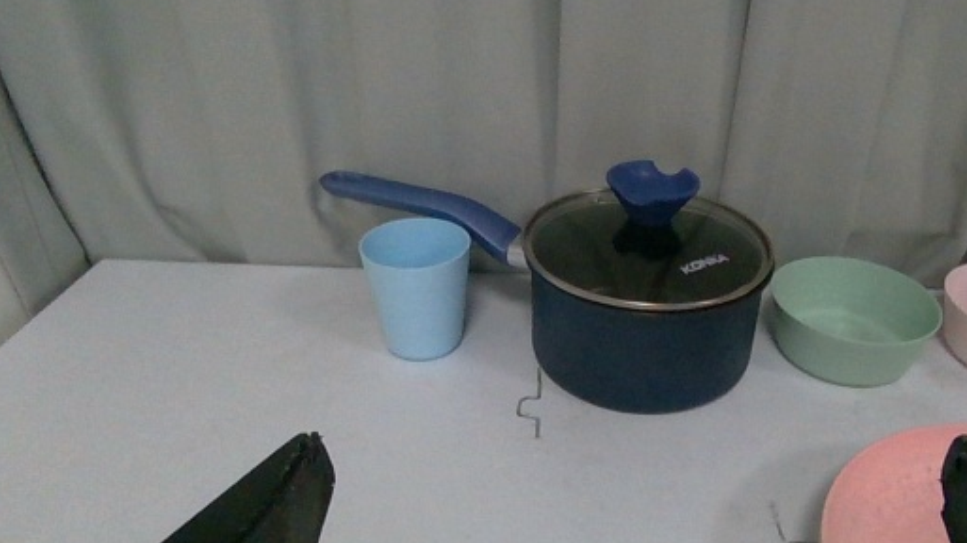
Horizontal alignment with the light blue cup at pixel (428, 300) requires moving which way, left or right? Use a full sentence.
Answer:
Relative to the gripper, the light blue cup at pixel (428, 300) is on the left.
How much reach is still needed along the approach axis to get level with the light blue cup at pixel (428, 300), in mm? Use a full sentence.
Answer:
Only counting the approach direction, the light blue cup at pixel (428, 300) is forward of the fingertip plane by 365 mm.
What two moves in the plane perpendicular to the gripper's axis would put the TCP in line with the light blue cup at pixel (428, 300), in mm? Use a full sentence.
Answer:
The sideways and vertical offset from the gripper's axis to the light blue cup at pixel (428, 300) is 92 mm to the left and 200 mm down.
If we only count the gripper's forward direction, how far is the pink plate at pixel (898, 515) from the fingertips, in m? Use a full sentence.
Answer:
Along where the gripper points, the separation between its tips and the pink plate at pixel (898, 515) is 0.217 m.
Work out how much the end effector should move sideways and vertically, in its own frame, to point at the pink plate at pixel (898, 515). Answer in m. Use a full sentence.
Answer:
To center the pink plate at pixel (898, 515) on the tool axis, the gripper moves 0.184 m to the right and 0.250 m down.
